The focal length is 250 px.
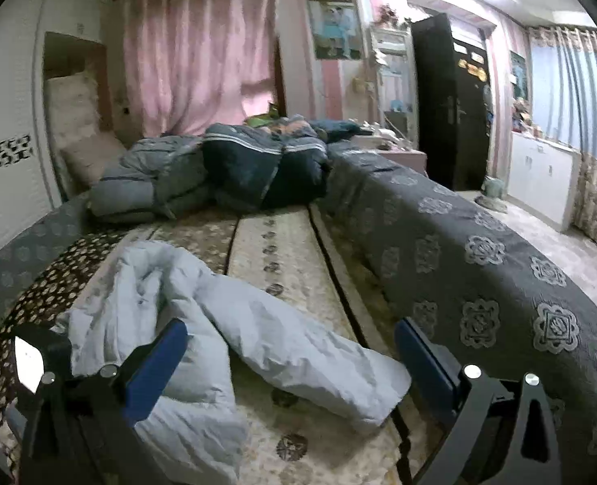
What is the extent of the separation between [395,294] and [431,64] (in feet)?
7.434

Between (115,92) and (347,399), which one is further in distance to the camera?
(115,92)

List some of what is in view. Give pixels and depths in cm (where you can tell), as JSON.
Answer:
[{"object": "grey medallion-print bedspread", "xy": [471, 286], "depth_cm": 30.6}, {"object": "white cabinet", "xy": [542, 176]}]

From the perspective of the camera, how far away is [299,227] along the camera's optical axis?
36.34 inches

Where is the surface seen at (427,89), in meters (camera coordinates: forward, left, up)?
(1.756, -1.196, 1.414)

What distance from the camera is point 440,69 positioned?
5.056 ft

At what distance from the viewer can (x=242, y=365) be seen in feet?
1.368

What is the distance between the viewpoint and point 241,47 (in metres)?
1.511

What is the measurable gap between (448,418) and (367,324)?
17.65 inches

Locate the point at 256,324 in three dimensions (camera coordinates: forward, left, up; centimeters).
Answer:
(37.9, 6.6, -13.1)

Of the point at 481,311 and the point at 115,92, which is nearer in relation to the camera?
the point at 481,311

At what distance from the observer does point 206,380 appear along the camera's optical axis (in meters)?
0.298

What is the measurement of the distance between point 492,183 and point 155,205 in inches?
121.59

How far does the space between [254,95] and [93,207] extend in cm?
150.3

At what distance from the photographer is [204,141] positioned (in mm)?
1027

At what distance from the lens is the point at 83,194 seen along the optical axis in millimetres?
1098

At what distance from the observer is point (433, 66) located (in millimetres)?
1577

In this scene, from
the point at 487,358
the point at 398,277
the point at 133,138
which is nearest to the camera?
the point at 487,358
